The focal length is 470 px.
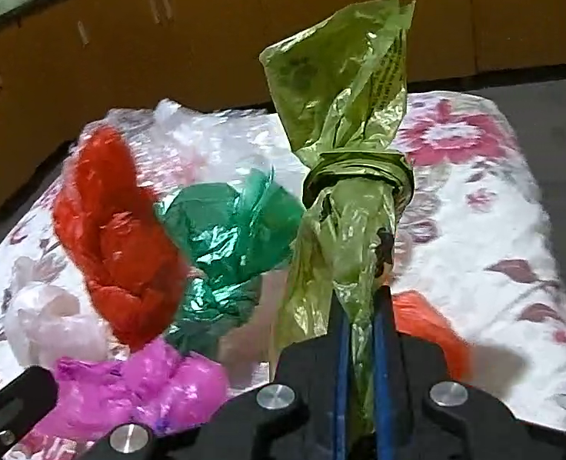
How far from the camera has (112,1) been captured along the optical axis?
1.649 m

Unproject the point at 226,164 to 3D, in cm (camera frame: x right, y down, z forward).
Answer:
(-3.9, -4.4, 31.9)

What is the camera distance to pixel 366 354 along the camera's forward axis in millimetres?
99

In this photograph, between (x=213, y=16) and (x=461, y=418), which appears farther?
(x=213, y=16)

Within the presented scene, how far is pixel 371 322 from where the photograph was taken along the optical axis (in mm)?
104

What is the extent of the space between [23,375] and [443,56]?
1.697 meters

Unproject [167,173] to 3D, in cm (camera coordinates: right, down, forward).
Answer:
(-8.3, -3.8, 32.8)

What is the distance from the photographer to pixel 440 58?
1564 millimetres

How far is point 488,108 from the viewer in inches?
18.10

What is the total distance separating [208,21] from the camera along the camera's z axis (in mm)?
1640

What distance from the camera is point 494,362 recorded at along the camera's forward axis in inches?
8.89

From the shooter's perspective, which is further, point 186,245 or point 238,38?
point 238,38

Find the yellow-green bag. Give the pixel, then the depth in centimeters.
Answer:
(340, 208), 12.8 centimeters

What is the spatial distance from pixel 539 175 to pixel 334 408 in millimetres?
1277

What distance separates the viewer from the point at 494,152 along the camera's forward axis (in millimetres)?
390

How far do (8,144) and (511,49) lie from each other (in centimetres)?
206.4

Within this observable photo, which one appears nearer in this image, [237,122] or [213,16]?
[237,122]

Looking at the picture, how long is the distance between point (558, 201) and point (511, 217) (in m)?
0.897
